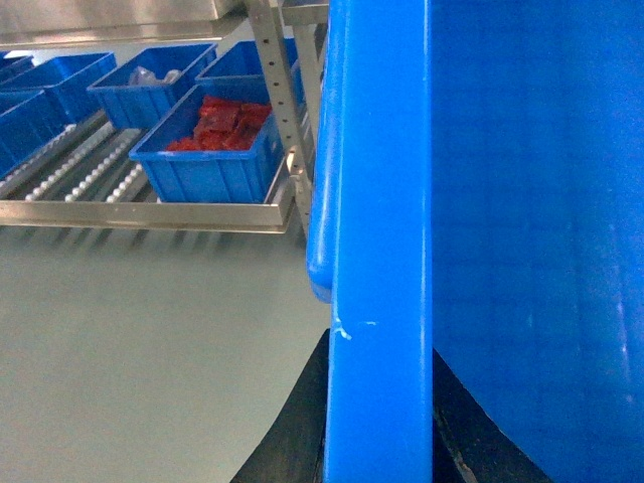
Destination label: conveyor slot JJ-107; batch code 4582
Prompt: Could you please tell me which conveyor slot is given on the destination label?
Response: The conveyor slot on the destination label is JJ-107.

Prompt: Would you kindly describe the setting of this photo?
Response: An industrial area with a roller conveyor

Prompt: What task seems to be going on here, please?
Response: It seems that goods are being sorted or moved in bins along a conveyor.

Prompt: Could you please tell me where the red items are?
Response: The red items are inside a blue bin on the metal roller conveyor.

Prompt: Check whether the distance from the camera to pixel x=101, y=237 is below 100 inches.
Response: yes

Prompt: Is it the case that pixel x=595, y=346 is closer to the camera than the blue box @ x=205, y=170?
Response: yes

